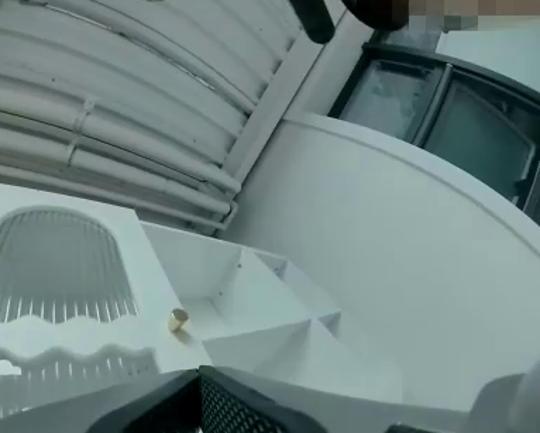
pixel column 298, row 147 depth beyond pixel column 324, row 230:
25 cm
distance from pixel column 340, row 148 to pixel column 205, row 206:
86 cm
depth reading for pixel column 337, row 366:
45 cm
